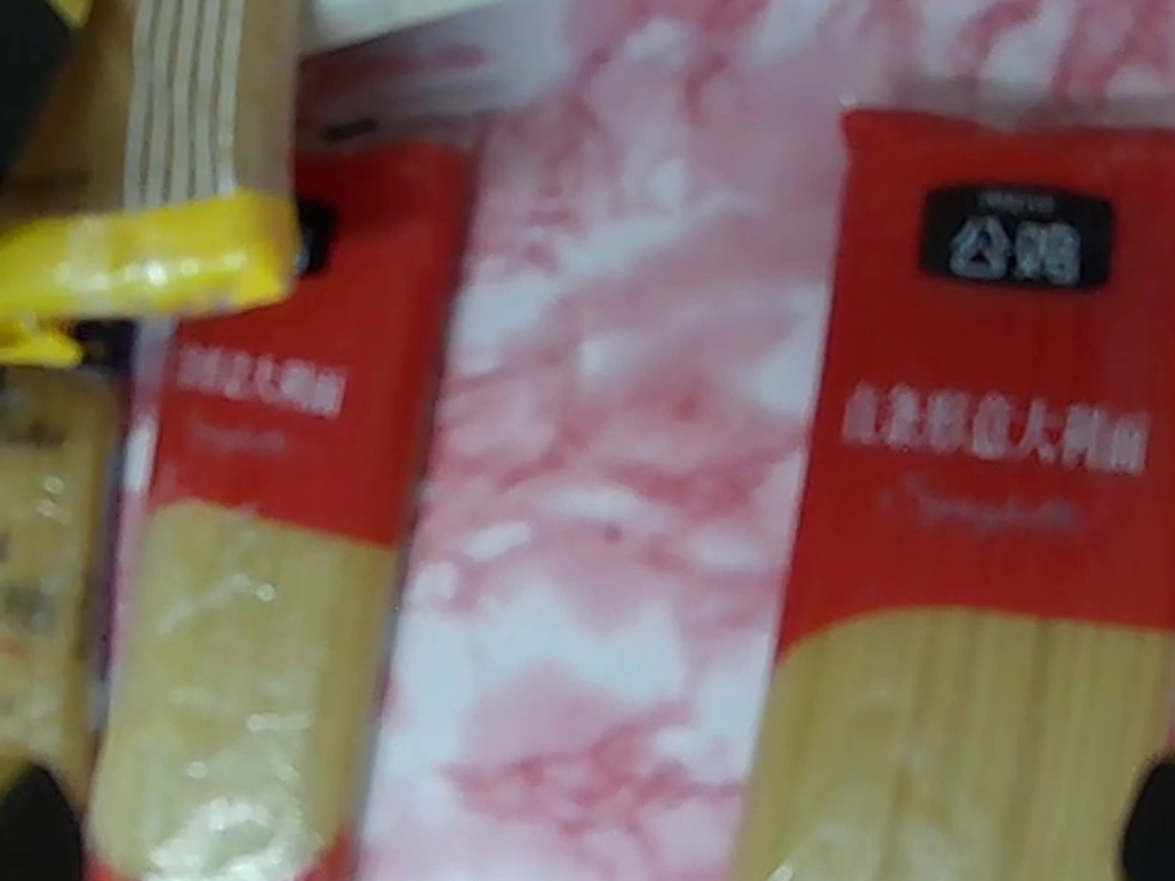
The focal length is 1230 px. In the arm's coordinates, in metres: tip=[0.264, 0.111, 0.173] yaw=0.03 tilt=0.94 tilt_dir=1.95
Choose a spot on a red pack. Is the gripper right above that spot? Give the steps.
Red pack: at (973, 699)
Where the gripper would land: (944, 775)
Error right in the picture ≈ 0.006 m
Error up in the picture ≈ 0.015 m
Picture right, in the arm's axes = (cos(yaw), sin(yaw)) = (cos(0.03), sin(0.03)) = (1.000, 0.030)
Picture up, in the arm's axes = (-sin(yaw), cos(yaw)) = (-0.030, 1.000)
Move = error right × picture right + error up × picture up = 0.006 × (1.000, 0.030) + 0.015 × (-0.030, 1.000) = (0.006, 0.015) m
New position = tip + move = (0.264, 0.111) + (0.006, 0.015) = (0.270, 0.126) m
Distance to move = √(0.006² + 0.015²) = 0.016 m
Lined up (within 0.02 m)? 0.016 < 0.02, so yes
